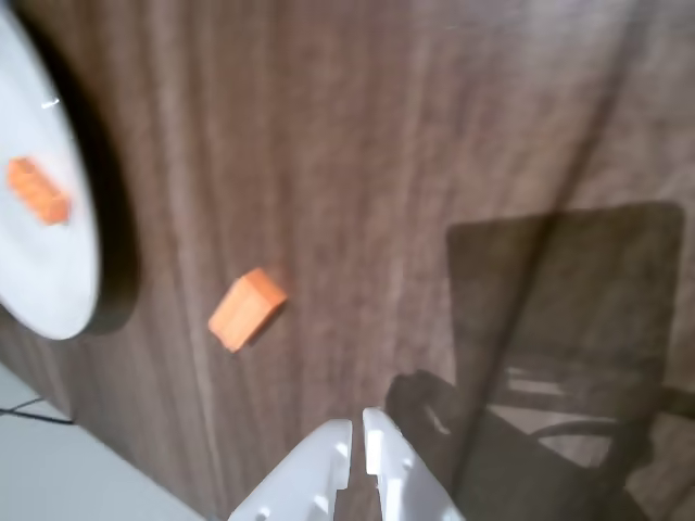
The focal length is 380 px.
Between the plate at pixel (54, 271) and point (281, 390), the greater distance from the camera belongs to the plate at pixel (54, 271).
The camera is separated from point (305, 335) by 15 cm.
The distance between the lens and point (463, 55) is 9 cm.
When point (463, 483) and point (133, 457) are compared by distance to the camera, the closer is point (463, 483).
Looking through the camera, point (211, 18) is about 12 cm away.
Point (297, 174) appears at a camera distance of 13 cm.
